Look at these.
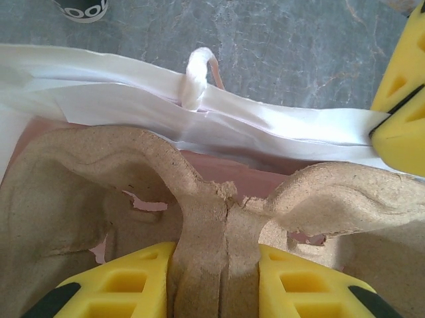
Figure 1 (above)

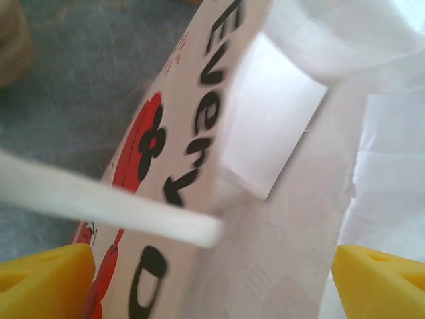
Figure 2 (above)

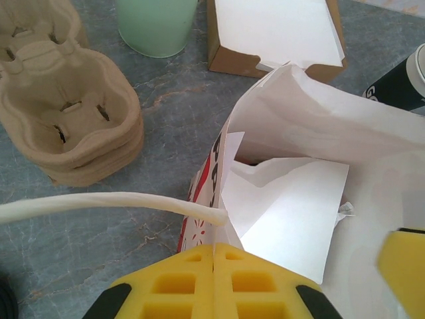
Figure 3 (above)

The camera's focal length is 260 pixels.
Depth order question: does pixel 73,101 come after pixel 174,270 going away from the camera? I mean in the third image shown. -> yes
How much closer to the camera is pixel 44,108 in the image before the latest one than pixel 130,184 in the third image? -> 66 mm
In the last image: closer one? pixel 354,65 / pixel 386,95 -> pixel 386,95
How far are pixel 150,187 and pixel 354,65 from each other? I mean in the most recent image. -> 434 mm
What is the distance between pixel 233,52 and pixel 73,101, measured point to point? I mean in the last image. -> 211 mm
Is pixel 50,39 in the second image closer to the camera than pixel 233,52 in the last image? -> yes
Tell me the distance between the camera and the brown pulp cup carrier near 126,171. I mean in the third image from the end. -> 95 mm
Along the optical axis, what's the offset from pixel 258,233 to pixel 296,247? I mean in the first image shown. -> 30 mm
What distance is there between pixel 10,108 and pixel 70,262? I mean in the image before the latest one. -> 237 mm
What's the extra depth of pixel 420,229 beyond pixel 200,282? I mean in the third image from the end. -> 28 mm
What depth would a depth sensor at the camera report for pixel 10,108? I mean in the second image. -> 247 mm
